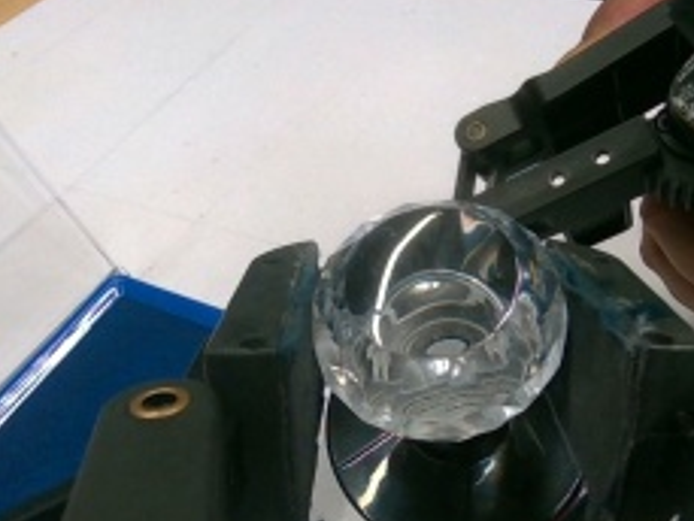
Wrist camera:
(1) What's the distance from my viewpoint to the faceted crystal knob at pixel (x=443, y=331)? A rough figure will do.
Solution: Close to 4 inches.
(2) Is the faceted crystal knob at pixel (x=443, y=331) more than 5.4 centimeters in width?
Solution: No.
